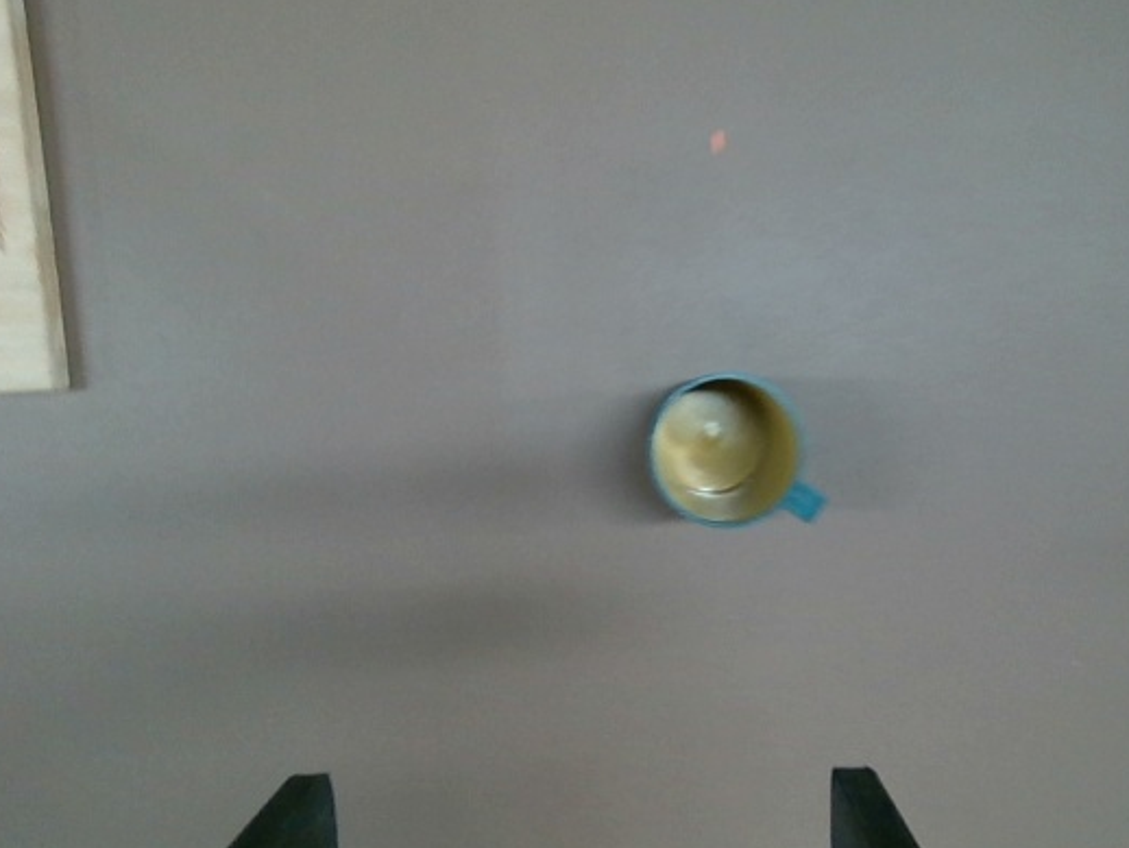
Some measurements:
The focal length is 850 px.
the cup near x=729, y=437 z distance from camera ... 54.1 centimeters.
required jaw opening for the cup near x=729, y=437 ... 9.5 centimeters.
